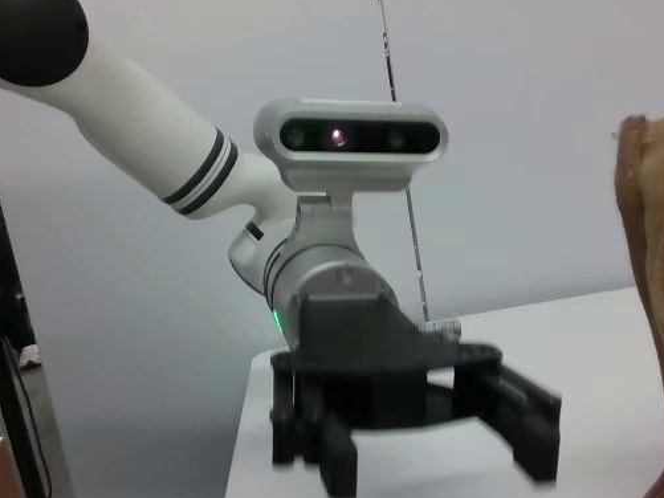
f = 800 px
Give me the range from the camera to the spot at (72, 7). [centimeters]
About 47.0 cm.
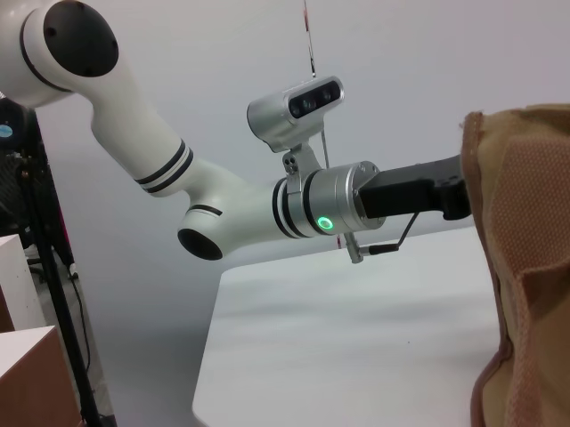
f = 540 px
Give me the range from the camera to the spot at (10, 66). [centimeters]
About 45.7 cm.
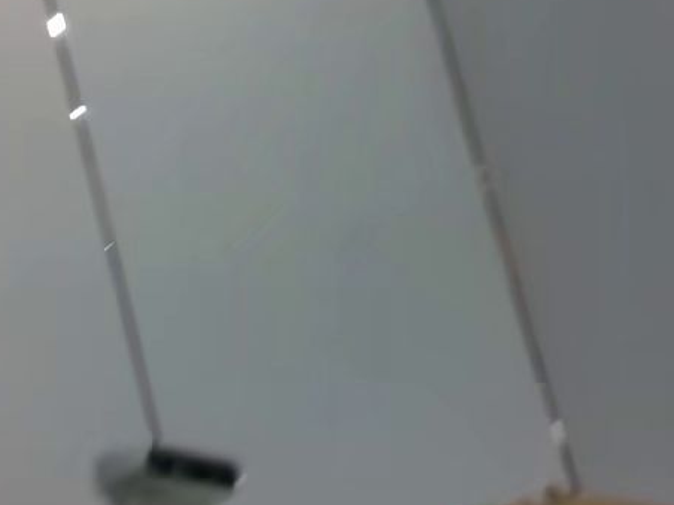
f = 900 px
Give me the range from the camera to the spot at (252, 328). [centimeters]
About 89.8 cm.
